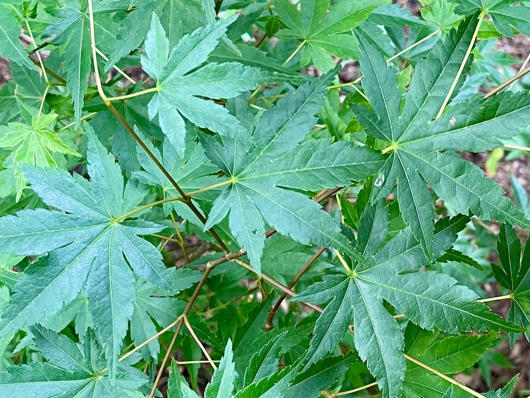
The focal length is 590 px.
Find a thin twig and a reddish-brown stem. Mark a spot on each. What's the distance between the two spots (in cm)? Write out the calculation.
Thin twig: pixel (461, 66), depth: about 24.3 cm
Reddish-brown stem: pixel (166, 174), depth: about 25.2 cm
Gap in the image plane: about 13.1 cm
Depth gap = 25.2 - 24.3 = 0.9 cm
Distance = sqrt(gap in the image plane^2 + depth gap^2) = sqrt(13.1^2 + 0.9^2) = 13.1 cm
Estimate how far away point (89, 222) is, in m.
0.255
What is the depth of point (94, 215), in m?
0.256
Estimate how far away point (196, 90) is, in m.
0.228
